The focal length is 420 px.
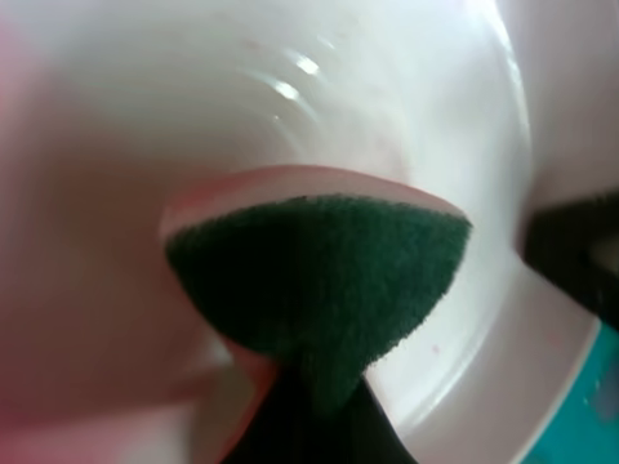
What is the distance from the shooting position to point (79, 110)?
84mm

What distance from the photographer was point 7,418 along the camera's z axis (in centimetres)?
9.0

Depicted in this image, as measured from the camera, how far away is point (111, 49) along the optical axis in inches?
3.31

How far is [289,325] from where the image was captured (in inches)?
2.95

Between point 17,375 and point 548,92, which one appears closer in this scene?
point 17,375

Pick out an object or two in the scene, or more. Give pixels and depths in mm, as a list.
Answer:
- sponge (317,279): 72 mm

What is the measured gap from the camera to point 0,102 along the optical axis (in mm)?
81

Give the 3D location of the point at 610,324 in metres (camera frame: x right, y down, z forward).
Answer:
(0.070, 0.021, 0.095)

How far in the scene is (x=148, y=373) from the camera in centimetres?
9.7

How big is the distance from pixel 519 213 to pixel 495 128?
25mm

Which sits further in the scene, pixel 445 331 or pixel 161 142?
pixel 445 331

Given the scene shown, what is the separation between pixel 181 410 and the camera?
0.102 meters

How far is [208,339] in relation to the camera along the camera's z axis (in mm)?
99

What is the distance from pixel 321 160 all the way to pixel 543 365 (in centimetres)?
9.1

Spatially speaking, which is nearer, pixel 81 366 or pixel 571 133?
pixel 81 366

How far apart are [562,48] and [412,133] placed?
5.0 cm

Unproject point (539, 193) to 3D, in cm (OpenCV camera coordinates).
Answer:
(6.5, -1.1, 11.6)
